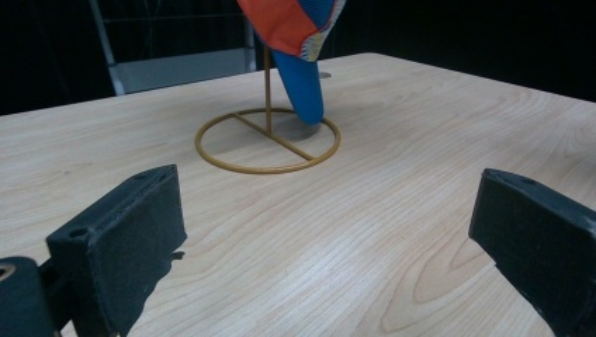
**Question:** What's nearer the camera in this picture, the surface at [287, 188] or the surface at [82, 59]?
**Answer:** The surface at [287, 188].

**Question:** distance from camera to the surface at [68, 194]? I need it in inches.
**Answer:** ~9.8 inches.

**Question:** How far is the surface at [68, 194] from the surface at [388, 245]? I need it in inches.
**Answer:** ~10.1 inches.

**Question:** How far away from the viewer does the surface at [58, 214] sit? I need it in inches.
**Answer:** ~8.9 inches.

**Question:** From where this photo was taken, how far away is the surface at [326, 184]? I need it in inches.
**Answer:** ~10.4 inches.

